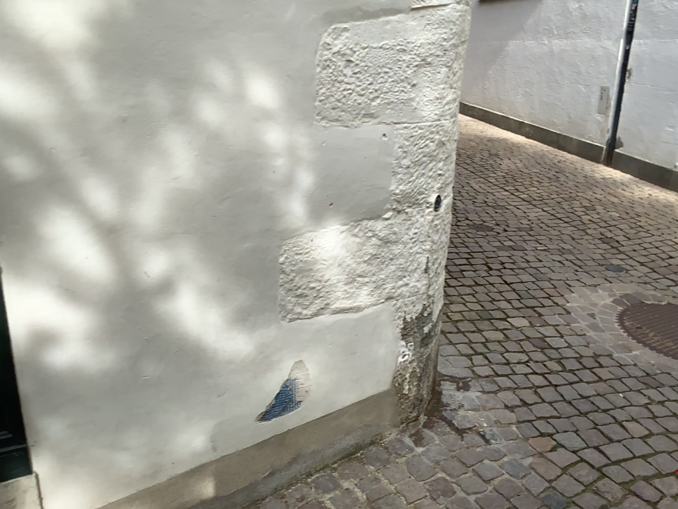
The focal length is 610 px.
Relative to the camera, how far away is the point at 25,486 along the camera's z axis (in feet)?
4.92

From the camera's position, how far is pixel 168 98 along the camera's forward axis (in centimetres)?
144

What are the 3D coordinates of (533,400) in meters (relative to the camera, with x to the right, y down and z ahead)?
(0.81, 0.60, 2.53)

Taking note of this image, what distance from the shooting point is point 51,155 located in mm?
1334

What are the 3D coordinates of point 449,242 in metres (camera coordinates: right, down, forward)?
(0.75, -0.08, 4.14)

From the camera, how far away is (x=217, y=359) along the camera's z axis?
174cm

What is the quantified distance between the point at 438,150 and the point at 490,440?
1.10 m

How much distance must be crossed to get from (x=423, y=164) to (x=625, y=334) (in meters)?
1.83

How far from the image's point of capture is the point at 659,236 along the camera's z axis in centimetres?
466

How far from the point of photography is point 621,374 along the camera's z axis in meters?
2.76

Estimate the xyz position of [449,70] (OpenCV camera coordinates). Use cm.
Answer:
(35, -59, 193)

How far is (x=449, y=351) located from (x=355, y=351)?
96cm

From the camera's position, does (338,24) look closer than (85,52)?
No

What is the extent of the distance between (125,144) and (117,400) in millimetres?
663

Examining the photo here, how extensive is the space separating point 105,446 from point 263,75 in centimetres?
105

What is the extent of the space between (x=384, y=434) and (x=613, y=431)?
2.95 ft

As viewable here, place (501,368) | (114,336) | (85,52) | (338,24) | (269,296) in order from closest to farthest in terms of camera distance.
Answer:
(85,52), (114,336), (338,24), (269,296), (501,368)

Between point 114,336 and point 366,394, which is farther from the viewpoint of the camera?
point 366,394

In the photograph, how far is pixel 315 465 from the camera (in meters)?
2.07

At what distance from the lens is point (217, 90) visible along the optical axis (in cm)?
151

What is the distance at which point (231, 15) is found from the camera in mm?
1472

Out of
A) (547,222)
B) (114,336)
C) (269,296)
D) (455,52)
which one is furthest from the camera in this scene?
(547,222)
